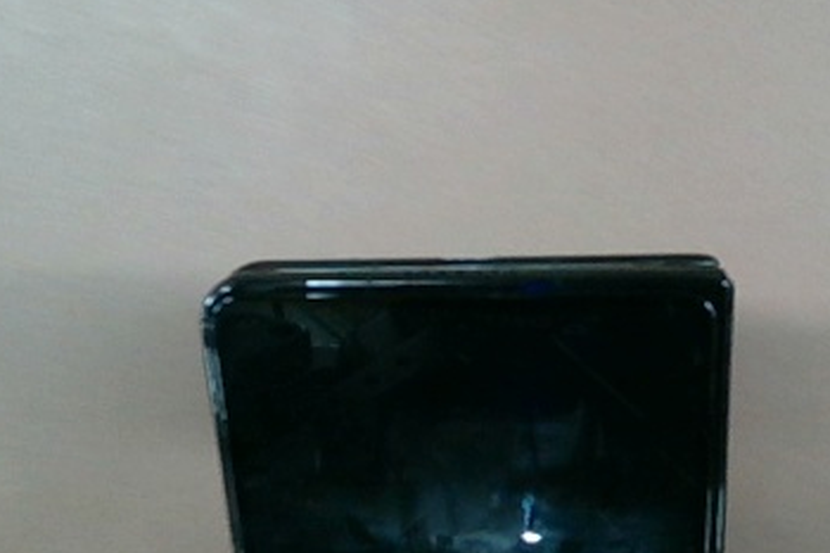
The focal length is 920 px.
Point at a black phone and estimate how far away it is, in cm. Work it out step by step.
Position in the image: (475, 449)
Endpoints: (235, 548), (719, 548)
Span in pixels = 719 - 235 = 484 px
True span ~ 6.8 cm
Depth = focal length * true span / span in pixels = 920 * 6.8 / 484 = 12.9 cm
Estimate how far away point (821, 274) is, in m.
0.224
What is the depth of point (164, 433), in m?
0.204
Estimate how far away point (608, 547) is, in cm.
12.7
